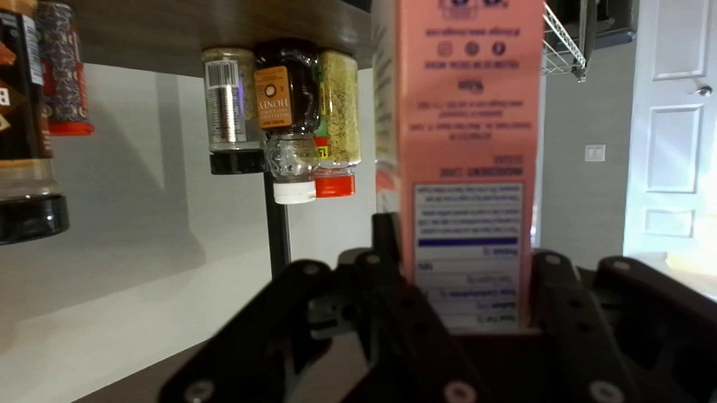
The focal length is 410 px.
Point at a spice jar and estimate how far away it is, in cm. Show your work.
Pixel: (337, 133)
Edges: (337, 197), (339, 52)
Apparent size = sqrt((339 - 337)^2 + (197 - 52)^2) = 145 px
Actual size: about 14.4 cm
Depth = focal length * actual size / apparent size = 410 * 14.4 / 145 = 40.7 cm
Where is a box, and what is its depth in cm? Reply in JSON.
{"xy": [456, 46], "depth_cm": 10.8}
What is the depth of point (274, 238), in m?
0.582
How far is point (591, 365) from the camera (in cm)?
7.5
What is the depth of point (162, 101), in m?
0.596
